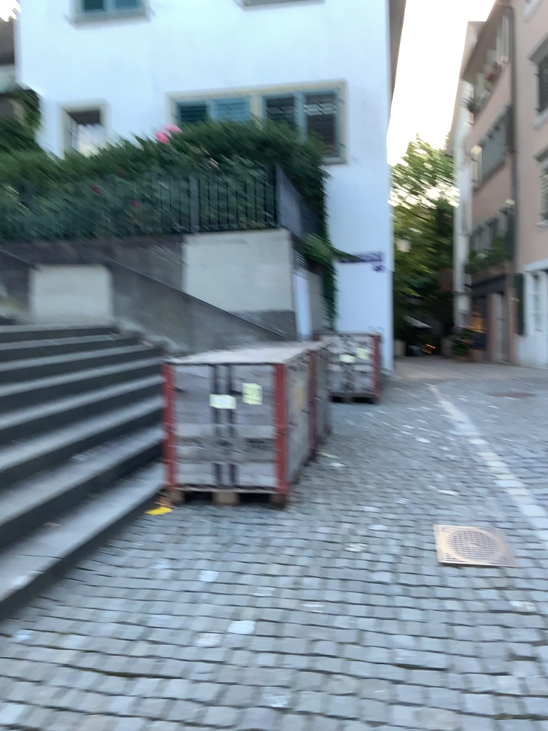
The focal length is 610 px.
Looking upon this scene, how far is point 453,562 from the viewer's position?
297 centimetres

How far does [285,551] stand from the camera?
3143 mm

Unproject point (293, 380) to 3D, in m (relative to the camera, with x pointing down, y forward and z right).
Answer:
(0.15, 4.06, 0.14)

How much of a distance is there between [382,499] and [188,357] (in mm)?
1569

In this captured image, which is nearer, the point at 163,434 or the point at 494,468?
the point at 163,434

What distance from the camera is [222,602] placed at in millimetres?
2607

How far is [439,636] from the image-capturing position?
7.70 feet

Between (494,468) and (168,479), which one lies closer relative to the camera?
(168,479)

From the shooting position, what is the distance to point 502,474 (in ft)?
14.4

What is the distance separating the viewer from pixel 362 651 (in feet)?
7.38

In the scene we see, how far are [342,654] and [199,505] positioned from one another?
181 cm

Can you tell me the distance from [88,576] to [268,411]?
1446 mm

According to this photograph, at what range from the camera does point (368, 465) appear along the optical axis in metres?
4.69

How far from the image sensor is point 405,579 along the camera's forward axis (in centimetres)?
281

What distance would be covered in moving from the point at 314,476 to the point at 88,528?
176 cm

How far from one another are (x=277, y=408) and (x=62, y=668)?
1.99 meters

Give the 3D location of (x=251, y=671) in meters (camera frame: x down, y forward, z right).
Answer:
(1.10, 2.12, -0.08)

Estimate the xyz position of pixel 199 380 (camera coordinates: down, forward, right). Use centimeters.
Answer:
(14, 387, -47)

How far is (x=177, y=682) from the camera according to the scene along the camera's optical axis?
6.77 ft

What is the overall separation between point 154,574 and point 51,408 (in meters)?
2.19
